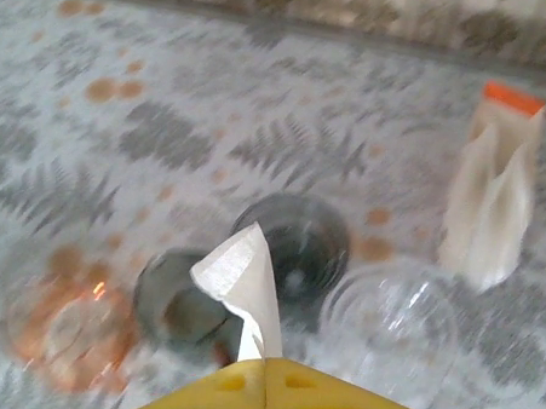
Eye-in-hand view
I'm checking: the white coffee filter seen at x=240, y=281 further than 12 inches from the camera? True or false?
False
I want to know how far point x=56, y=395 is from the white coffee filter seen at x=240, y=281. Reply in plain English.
The real-world distance between point x=56, y=395 and the white coffee filter seen at x=240, y=281 is approximately 16.2 inches.
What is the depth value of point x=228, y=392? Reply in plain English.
Measured from the camera, point x=228, y=392 is 3.0 inches away.
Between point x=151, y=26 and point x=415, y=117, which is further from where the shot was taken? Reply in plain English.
Of point x=415, y=117 and point x=151, y=26, the one sitting further away is point x=151, y=26.
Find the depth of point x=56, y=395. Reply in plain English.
Point x=56, y=395 is at a depth of 17.6 inches.
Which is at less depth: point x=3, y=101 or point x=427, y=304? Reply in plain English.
Between point x=3, y=101 and point x=427, y=304, the one more in the foreground is point x=427, y=304.
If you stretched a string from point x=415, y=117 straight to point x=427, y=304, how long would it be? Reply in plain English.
The straight-line distance between point x=415, y=117 and point x=427, y=304 is 8.7 inches.
